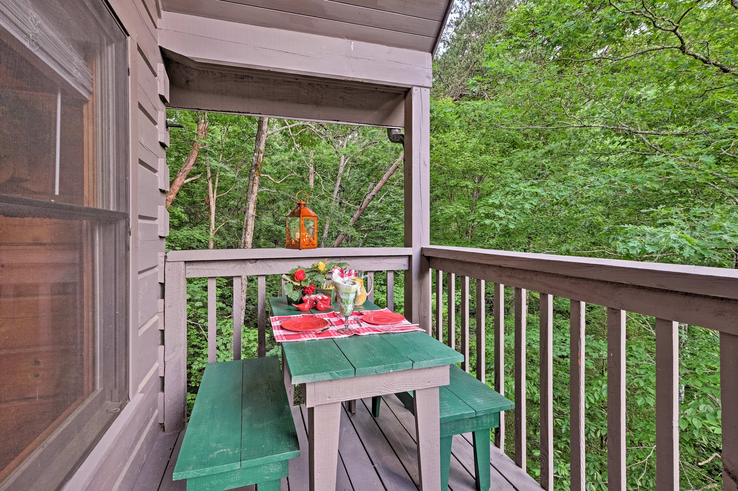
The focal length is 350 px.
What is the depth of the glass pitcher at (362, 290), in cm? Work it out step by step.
Edges: (356, 275), (356, 306)
Real span ≈ 15.8 cm
Span in the image = 306 - 275 = 31 px
Depth = focal length * real span / span in the image = 350 * 15.8 / 31 = 178.4 cm
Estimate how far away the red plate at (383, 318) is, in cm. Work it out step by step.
Edges: (361, 317), (404, 317)
Real span ≈ 19.4 cm
Span in the image = 404 - 361 = 43 px
Depth = focal length * real span / span in the image = 350 * 19.4 / 43 = 157.9 cm
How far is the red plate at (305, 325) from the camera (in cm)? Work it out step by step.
Edges: (281, 323), (328, 323)
Real span ≈ 20.3 cm
Span in the image = 328 - 281 = 47 px
Depth = focal length * real span / span in the image = 350 * 20.3 / 47 = 151.2 cm
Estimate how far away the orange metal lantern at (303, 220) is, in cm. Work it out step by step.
Edges: (298, 192), (298, 249)
Real span ≈ 36.5 cm
Span in the image = 249 - 192 = 57 px
Depth = focal length * real span / span in the image = 350 * 36.5 / 57 = 224.1 cm
